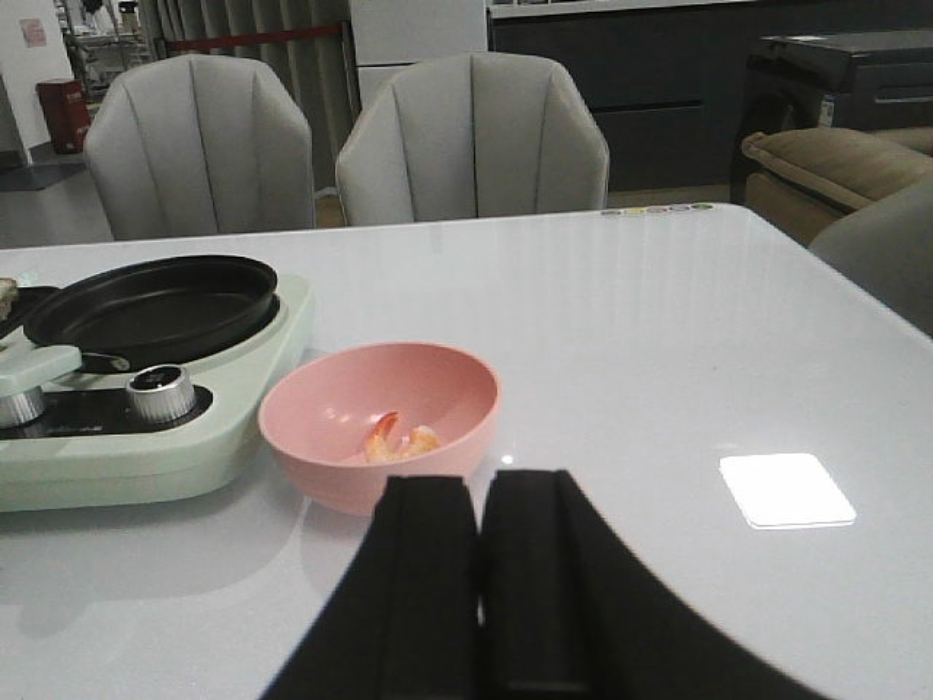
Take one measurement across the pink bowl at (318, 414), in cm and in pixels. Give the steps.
Actual size ≈ 12.8 cm
Opposite edges: (277, 461), (496, 378)
Size in pixels = √((496 - 277)² + (461 - 378)²) = 234 px
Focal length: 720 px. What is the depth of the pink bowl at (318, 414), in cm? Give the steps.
Depth = focal length · actual size / size in pixels = 720 · 12.8 / 234 = 39.4 cm
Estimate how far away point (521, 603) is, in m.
0.085
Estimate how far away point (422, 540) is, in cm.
9.3
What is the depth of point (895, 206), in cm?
67.6
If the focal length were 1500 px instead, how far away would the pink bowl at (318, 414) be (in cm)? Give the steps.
Depth = focal length · actual size / size in pixels = 1500 · 12.8 / 234 = 82.1 cm
